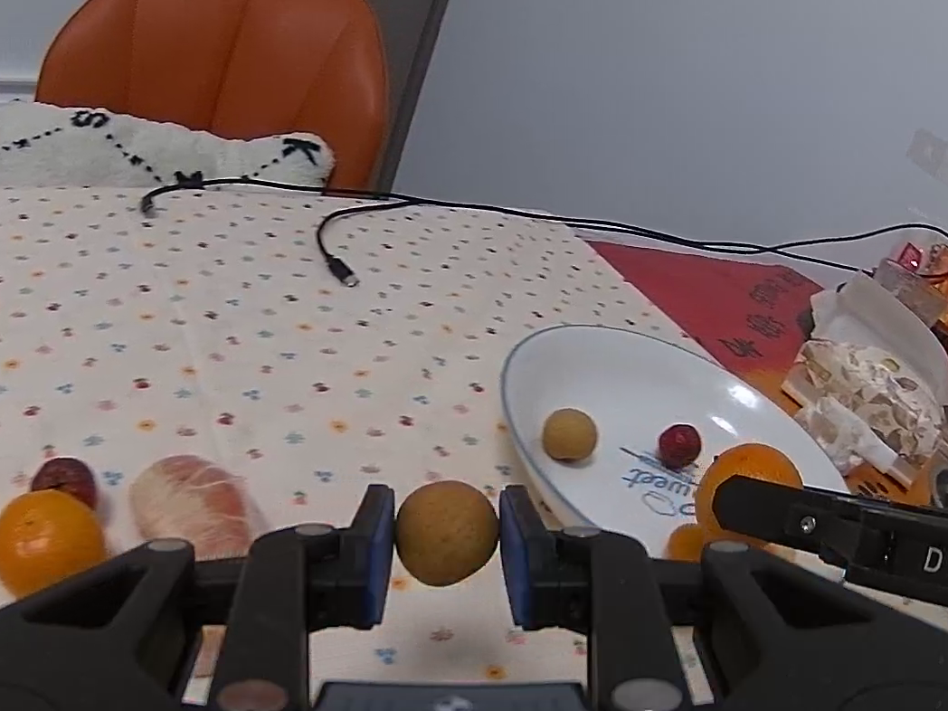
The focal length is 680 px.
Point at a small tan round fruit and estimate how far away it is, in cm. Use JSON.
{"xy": [446, 532], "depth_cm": 14.1}
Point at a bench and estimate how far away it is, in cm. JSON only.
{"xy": [5, 317], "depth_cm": 28.9}
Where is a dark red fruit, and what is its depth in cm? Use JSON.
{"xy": [64, 480], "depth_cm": 20.1}
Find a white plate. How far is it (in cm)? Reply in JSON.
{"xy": [602, 354], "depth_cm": 38.3}
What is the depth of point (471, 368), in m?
0.385
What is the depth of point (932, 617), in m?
0.294
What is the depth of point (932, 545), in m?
0.133
